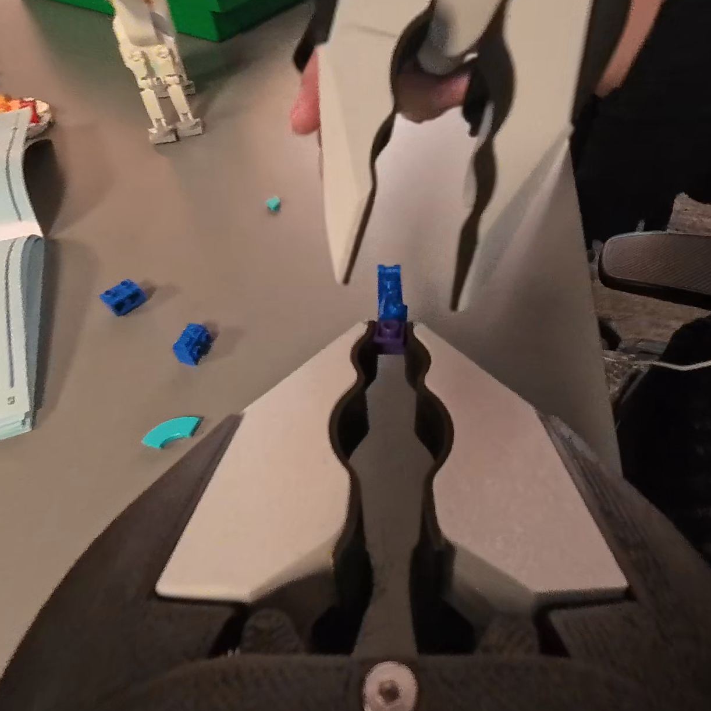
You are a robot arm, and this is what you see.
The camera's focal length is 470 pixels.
**Question:** What's the camera depth reading for point (705, 331) (cm)? No need to be exact.
**Answer:** ~26 cm

**Question:** Figure out whether point (246, 235) or point (16, 347) is nearer the camera.
**Answer:** Point (16, 347)

**Question:** Which has the lower depth value, point (301, 66) or point (220, 146)?
**Answer:** Point (301, 66)

**Question:** How far away does point (412, 362) sit from the point where this was shot (cm)? No need to be exact.
**Answer:** ~13 cm

**Question:** What's the distance from my viewpoint to point (248, 192) (cm)? No need to be exact.
**Answer:** ~30 cm

**Question:** How far apart, point to point, are point (301, 66) and point (248, 192) (cm)? No need to be exact.
**Answer:** ~8 cm

**Question:** Distance from point (246, 235) to point (16, 347) (cm)? No need to be exact.
**Answer:** ~12 cm

